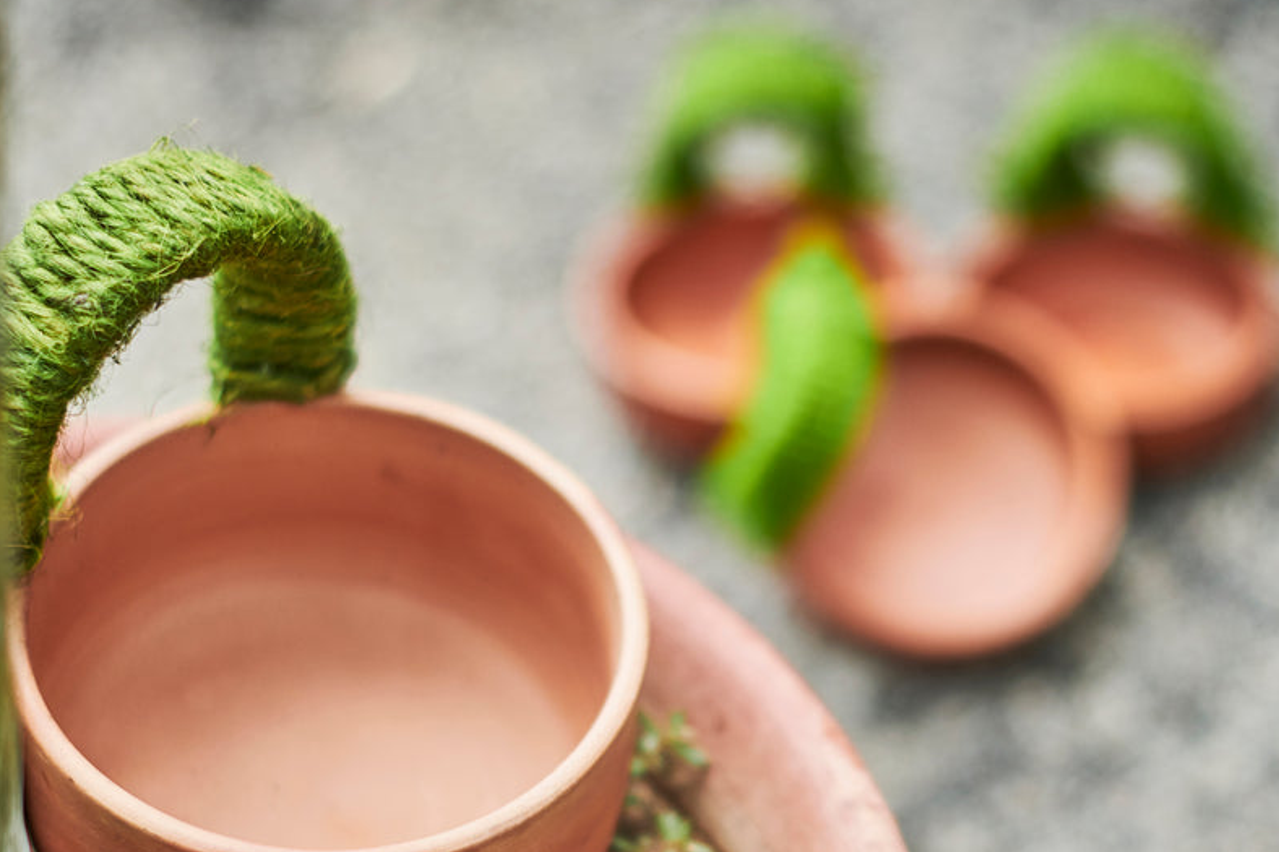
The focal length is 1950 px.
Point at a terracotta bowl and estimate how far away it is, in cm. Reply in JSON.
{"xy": [327, 695], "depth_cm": 38.5}
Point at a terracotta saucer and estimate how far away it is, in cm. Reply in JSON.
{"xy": [1138, 245], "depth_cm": 70.8}
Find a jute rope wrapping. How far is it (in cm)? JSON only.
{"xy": [135, 275], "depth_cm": 29.7}
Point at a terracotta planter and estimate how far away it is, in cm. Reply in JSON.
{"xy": [737, 807], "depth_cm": 38.9}
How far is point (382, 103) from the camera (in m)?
0.761
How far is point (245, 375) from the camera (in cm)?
35.4
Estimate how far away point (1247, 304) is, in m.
0.681
